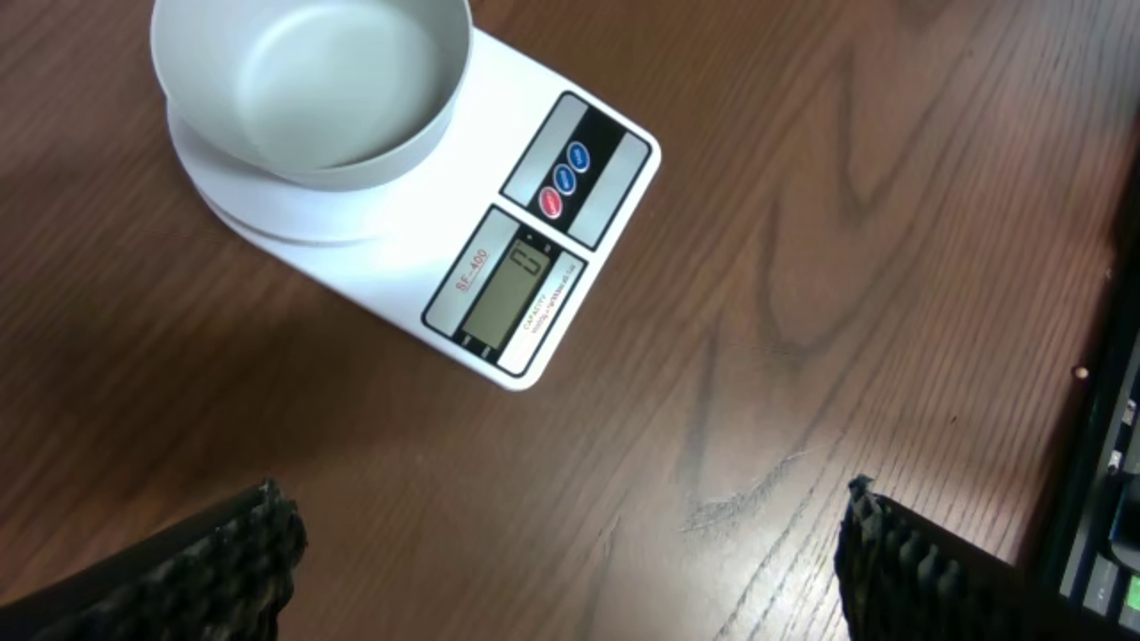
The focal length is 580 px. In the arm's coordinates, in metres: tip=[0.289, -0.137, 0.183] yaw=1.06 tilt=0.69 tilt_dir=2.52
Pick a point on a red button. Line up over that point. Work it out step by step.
Red button: pixel (547, 196)
Where the gripper would land: (536, 477)
Offset right in the image ≈ 0.002 m
Offset up in the image ≈ 0.136 m
Image right, in the arm's axes = (cos(yaw), sin(yaw)) = (cos(1.06), sin(1.06)) = (0.489, 0.872)
Image up, in the arm's axes = (-sin(yaw), cos(yaw)) = (-0.872, 0.489)
Move = offset right · image right + offset up · image up = 0.002 · (0.489, 0.872) + 0.136 · (-0.872, 0.489) = (-0.118, 0.068) m
Target = tip + move = (0.289, -0.137) + (-0.118, 0.068) = (0.171, -0.069) m
Length of the move = √((-0.118)² + 0.068²) = 0.136 m
Lined up before moving (within 0.02 m)? 0.136 ≥ 0.02, so no
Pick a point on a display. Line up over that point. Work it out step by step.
Display: pixel (524, 266)
Where the gripper would land: (536, 477)
Offset right in the image ≈ -0.009 m
Offset up in the image ≈ 0.100 m
Image right, in the arm's axes = (cos(yaw), sin(yaw)) = (cos(1.06), sin(1.06)) = (0.489, 0.872)
Image up, in the arm's axes = (-sin(yaw), cos(yaw)) = (-0.872, 0.489)
Move = offset right · image right + offset up · image up = -0.009 · (0.489, 0.872) + 0.100 · (-0.872, 0.489) = (-0.092, 0.041) m
Target = tip + move = (0.289, -0.137) + (-0.092, 0.041) = (0.197, -0.096) m
Length of the move = √((-0.092)² + 0.041²) = 0.101 m
Lined up before moving (within 0.02 m)? 0.101 ≥ 0.02, so no
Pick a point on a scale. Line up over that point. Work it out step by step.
Scale: pixel (465, 248)
Where the gripper would land: (536, 477)
Offset right in the image ≈ -0.037 m
Offset up in the image ≈ 0.107 m
Image right, in the arm's axes = (cos(yaw), sin(yaw)) = (cos(1.06), sin(1.06)) = (0.489, 0.872)
Image up, in the arm's axes = (-sin(yaw), cos(yaw)) = (-0.872, 0.489)
Move = offset right · image right + offset up · image up = -0.037 · (0.489, 0.872) + 0.107 · (-0.872, 0.489) = (-0.111, 0.020) m
Target = tip + move = (0.289, -0.137) + (-0.111, 0.020) = (0.178, -0.117) m
Length of the move = √((-0.111)² + 0.020²) = 0.113 m
Lined up before moving (within 0.02 m)? 0.113 ≥ 0.02, so no
